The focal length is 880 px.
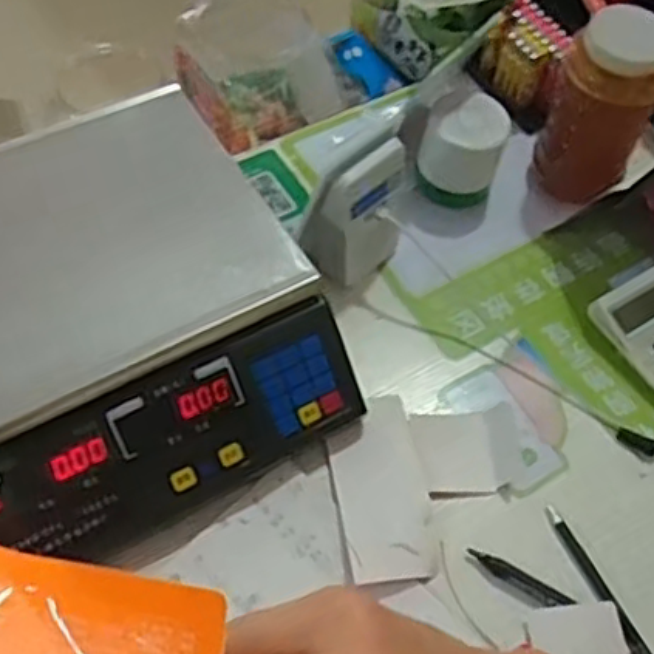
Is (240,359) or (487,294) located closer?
(240,359)

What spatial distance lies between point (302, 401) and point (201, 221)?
15.0cm

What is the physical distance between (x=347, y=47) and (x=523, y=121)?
0.229 meters

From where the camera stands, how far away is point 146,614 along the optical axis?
27.2cm

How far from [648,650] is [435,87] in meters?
0.583

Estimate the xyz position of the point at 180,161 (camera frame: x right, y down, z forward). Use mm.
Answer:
(-105, -118, 632)

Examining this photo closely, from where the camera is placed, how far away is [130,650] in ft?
0.883

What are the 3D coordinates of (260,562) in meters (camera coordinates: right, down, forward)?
(-0.049, 0.172, 0.640)

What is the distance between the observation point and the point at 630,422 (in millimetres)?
708

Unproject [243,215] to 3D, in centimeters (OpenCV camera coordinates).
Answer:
(-6.1, -8.2, 64.8)

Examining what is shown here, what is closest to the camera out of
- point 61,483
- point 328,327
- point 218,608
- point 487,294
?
point 218,608

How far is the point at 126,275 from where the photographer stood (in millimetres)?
639

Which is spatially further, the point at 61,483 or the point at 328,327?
the point at 328,327

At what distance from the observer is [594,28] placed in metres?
0.723

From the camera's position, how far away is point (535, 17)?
86.1 cm

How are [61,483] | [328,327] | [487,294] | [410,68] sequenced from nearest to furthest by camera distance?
[61,483], [328,327], [487,294], [410,68]

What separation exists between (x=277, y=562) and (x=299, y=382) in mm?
132

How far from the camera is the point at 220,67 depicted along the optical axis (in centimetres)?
85.6

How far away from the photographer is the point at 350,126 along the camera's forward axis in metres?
0.845

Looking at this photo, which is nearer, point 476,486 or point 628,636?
point 628,636

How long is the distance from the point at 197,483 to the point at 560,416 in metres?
0.298

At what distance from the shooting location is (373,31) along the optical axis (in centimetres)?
97.9

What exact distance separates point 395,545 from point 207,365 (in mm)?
190
